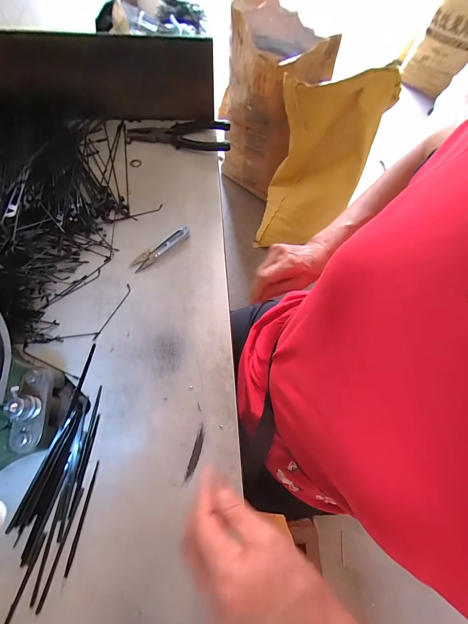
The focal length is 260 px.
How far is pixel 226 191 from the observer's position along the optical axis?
131.4cm

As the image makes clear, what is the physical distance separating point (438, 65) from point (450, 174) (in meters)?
2.545

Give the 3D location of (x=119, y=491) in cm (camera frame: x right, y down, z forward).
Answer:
(-12.3, 19.3, 27.3)

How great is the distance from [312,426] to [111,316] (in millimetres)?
277

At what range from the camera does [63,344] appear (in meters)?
0.322

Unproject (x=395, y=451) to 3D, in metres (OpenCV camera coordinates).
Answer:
(0.104, 0.090, 0.165)

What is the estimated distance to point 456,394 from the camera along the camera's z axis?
6.16 inches

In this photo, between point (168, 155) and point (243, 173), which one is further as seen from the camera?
point (243, 173)

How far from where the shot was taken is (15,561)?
9.66 inches

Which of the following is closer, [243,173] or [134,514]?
[134,514]

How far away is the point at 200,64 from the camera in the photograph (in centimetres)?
40.5

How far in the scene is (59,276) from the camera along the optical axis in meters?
0.353

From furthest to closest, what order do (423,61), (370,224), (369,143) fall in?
(423,61) > (369,143) > (370,224)

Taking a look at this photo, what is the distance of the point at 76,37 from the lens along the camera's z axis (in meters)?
0.374

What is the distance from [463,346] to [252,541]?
0.196m

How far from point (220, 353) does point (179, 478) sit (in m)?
0.146

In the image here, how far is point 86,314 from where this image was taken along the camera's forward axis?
1.113 feet

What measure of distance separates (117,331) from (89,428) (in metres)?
0.116

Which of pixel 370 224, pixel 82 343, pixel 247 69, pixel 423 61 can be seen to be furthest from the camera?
pixel 423 61

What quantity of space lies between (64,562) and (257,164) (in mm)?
1357

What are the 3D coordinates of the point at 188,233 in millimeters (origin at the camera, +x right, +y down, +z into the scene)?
(-69, -119, 387)

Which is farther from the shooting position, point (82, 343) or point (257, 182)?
point (257, 182)

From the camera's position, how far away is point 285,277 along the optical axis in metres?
0.347
